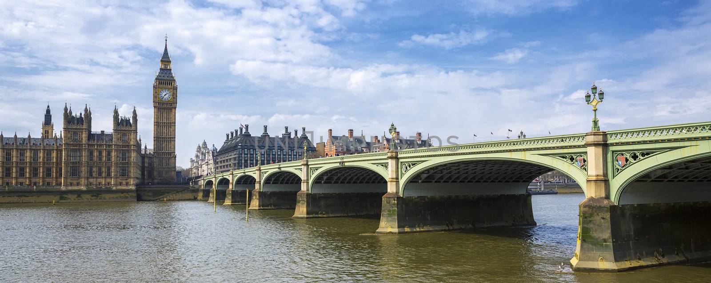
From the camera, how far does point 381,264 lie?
32.0 m

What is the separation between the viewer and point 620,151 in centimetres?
2770

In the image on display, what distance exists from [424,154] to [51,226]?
39.9m

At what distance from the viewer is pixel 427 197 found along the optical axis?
46438 mm

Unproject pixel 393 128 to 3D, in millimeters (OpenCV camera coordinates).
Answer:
(3251, -1122, 46406)

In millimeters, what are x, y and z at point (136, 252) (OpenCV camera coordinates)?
(-15530, 7820, 38406)

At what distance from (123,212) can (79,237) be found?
108ft

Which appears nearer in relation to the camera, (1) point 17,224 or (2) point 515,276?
(2) point 515,276

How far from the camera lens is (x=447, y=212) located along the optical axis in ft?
155

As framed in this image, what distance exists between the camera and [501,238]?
138 feet

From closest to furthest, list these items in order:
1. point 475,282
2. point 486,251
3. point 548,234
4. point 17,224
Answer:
point 475,282 < point 486,251 < point 548,234 < point 17,224

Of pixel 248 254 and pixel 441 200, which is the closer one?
pixel 248 254

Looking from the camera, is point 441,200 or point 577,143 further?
point 441,200

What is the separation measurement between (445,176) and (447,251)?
1161 centimetres

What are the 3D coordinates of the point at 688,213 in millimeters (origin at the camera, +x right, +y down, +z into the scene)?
(18706, 4061, 30500)

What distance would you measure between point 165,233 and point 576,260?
121 feet

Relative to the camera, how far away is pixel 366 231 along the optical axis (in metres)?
48.9

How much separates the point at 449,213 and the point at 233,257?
1991 cm

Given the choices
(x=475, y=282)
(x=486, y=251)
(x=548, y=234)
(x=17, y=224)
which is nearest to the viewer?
(x=475, y=282)

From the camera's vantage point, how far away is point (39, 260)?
114 ft

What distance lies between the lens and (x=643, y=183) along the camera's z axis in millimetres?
28828

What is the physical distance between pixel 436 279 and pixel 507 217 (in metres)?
25.1

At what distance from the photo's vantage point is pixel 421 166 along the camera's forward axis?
42594 millimetres
